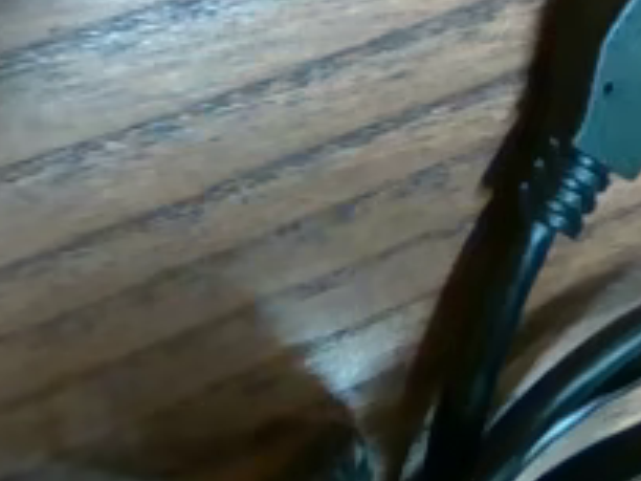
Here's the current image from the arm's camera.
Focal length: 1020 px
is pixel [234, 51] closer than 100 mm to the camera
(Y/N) Y
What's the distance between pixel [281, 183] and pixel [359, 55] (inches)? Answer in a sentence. The segment joining pixel [281, 183] and pixel [359, 55] has a length of 0.5 in.
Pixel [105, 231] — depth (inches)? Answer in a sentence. From the lens, pixel [105, 231] is about 3.3 in away.
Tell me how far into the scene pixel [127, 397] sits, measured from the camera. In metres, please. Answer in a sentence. Pixel [127, 397] appears at a camera distance of 0.091 m.
